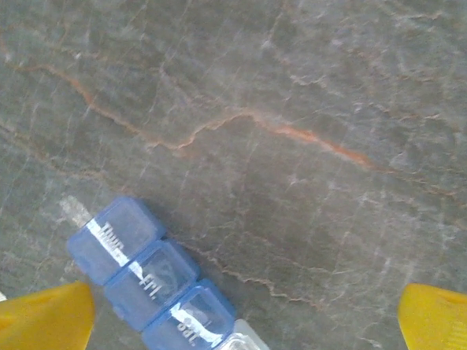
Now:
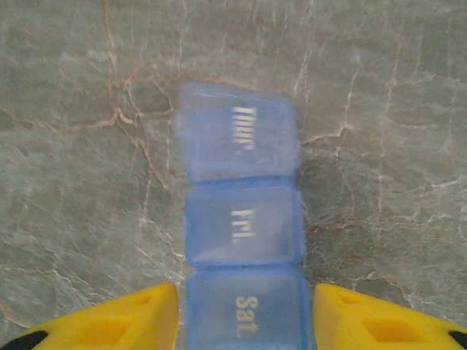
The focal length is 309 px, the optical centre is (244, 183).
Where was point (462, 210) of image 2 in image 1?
out of view
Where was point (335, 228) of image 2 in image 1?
[419, 80]
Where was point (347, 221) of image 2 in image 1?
[428, 76]
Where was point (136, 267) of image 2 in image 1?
[250, 79]
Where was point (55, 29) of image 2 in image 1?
out of view
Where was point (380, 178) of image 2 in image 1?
[456, 52]
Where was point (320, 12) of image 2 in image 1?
out of view
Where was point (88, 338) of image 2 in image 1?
on the gripper
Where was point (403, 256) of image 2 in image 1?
[459, 107]
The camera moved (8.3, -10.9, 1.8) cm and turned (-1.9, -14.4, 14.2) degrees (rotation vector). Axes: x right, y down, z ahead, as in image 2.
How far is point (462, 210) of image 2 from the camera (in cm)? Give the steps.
Same point in image 1: out of view, so can't triangulate
Depth by eye ≈ 11.2 cm
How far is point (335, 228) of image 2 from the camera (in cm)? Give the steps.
Same point in image 1: (419, 80)
Lens distortion: small
Corrected for the turn = (419, 80) rotated by (1.9, 14.4, -14.2) degrees = (503, -12)
Disparity in y = -12 - 228 = -240 px
Pixels from centre = -12 - 183 = -195 px
Depth = (focal length × move down - pixels from centre × move ahead) / disparity = (309 × (-10.9) - (-195) × 1.8) / (-240) = (-3368.1 - (-351)) / (-240) = -3017.1 / (-240) = 12.6 cm
